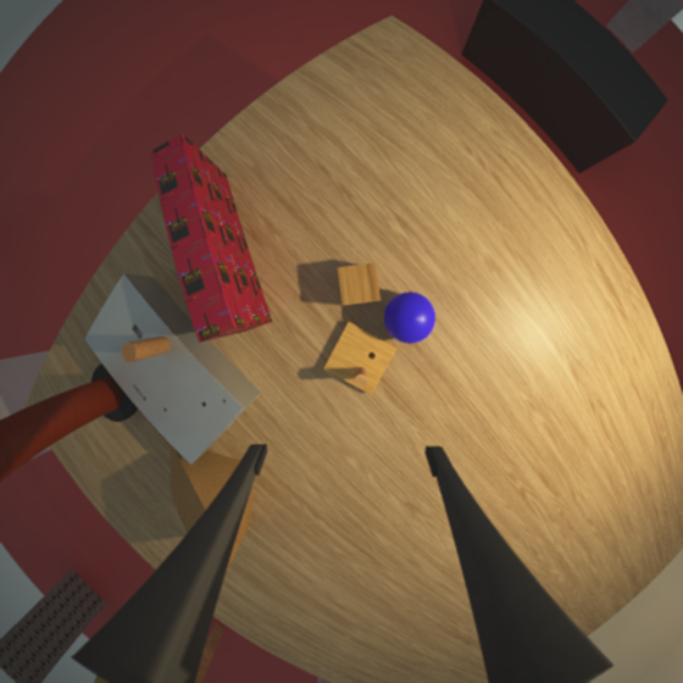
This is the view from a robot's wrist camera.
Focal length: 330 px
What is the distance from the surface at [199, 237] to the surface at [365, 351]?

approx. 8.5 in

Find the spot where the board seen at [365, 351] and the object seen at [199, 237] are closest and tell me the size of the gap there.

approx. 3.2 in

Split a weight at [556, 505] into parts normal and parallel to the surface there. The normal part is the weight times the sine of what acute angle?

approx. 90 deg

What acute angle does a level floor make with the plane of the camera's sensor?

approx. 7 deg

